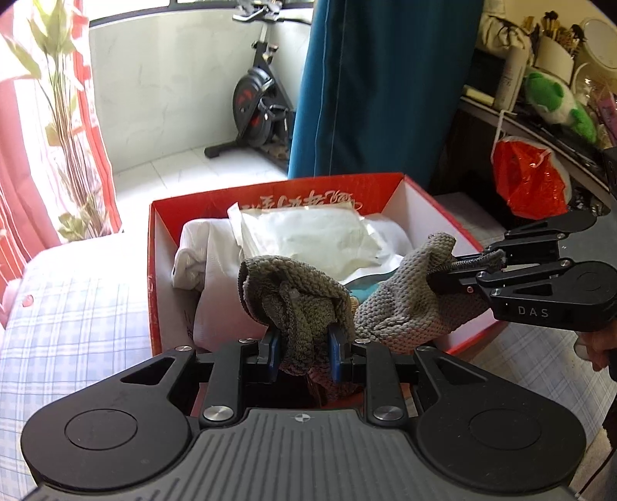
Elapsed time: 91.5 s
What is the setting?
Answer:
It is an indoor room with a light checkered surface, a blue curtain and an exercise bike in the background.
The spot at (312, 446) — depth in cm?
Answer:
5.0 centimeters
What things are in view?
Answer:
Red-rimmed box, grey knit fabric, white cloths, black grippers, blue curtain, exercise bike, red bag.
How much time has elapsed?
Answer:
91.5 s
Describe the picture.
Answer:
Black grippers hold grey knit fabric over an open red and white box of cloths and plastic packaging, with an exercise bike and a blue curtain behind.
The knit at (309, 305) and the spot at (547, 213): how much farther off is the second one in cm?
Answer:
22.5 centimeters
